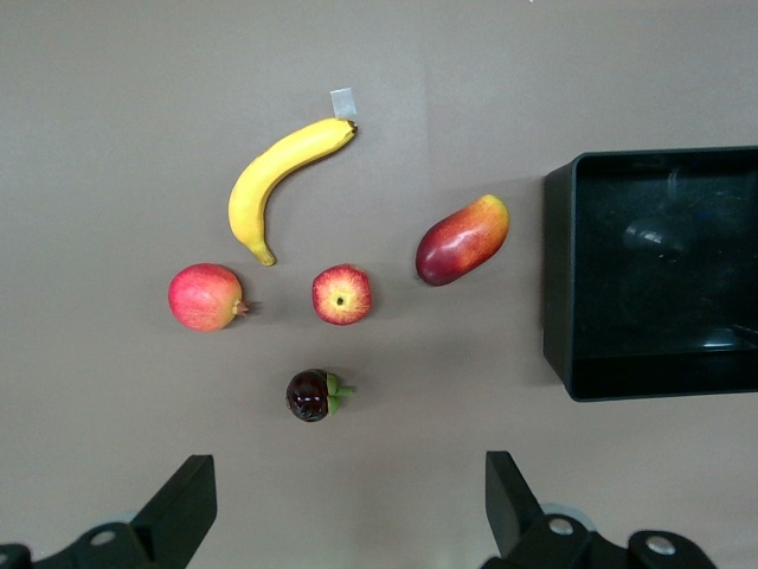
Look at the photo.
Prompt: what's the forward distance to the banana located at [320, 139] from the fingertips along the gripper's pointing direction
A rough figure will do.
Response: 13 in

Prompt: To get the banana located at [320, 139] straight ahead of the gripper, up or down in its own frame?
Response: up

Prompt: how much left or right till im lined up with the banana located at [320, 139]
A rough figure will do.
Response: 2 in left

